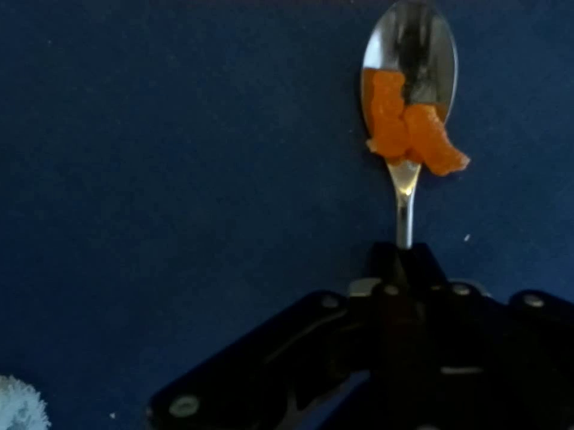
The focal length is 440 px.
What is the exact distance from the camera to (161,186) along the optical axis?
16.5 centimetres

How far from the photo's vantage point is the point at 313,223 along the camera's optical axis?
6.53 inches

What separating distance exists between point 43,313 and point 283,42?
13.3 centimetres

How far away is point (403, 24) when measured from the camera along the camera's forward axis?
15.2 cm

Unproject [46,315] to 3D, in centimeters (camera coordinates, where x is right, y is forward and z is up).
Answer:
(-8.9, 17.2, -3.7)

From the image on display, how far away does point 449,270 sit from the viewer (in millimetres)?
168

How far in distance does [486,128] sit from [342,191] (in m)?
0.060

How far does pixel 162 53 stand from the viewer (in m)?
0.159

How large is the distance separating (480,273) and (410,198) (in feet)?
0.141

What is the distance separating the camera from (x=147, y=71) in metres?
0.160

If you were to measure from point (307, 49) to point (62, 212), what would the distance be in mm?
106

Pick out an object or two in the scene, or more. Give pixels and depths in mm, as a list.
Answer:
- metal spoon [406, 179]: 161 mm

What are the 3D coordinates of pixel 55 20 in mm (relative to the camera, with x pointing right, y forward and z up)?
(-79, 158, 67)

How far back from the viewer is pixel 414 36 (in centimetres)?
15.2

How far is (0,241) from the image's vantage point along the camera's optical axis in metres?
0.169
